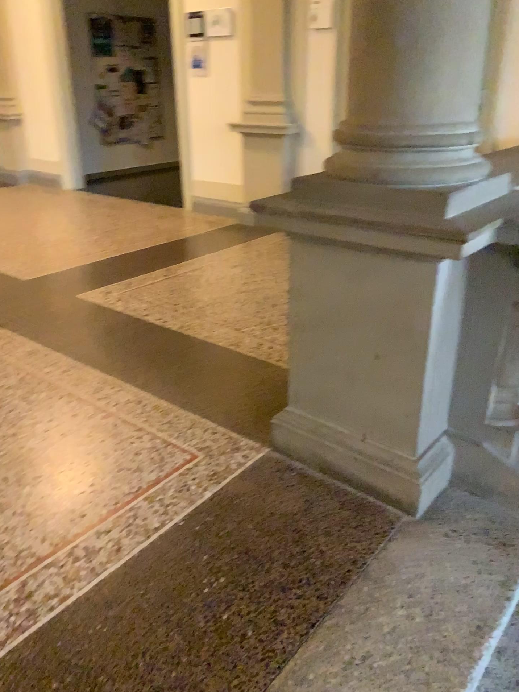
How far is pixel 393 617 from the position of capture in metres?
1.46

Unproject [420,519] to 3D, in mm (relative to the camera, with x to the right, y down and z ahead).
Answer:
(499, 539, 1795)

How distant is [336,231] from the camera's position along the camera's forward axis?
1.54 meters

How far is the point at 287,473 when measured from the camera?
6.55 ft

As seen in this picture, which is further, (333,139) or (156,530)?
(156,530)

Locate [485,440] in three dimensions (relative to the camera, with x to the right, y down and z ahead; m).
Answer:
(0.74, 0.31, 1.89)

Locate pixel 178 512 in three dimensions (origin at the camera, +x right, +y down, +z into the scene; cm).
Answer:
(-26, 52, 182)

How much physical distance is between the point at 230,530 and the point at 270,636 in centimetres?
38

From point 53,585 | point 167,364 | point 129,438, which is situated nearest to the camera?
point 53,585

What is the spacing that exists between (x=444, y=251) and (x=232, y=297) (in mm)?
2262

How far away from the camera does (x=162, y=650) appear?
137 cm

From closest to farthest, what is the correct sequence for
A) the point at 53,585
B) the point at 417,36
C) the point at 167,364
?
1. the point at 417,36
2. the point at 53,585
3. the point at 167,364

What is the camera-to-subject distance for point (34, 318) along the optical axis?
3.30 meters

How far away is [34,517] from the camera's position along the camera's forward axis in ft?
5.89

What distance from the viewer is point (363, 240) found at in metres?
1.51

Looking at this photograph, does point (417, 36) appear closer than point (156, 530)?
Yes

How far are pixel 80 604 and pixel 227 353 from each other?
152 centimetres

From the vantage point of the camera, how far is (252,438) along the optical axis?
7.21 feet

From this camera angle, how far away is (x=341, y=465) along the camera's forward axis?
190cm

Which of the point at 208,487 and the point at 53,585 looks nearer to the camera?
the point at 53,585

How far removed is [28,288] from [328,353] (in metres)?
2.61

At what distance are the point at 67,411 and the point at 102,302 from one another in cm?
126

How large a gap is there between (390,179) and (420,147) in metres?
0.11
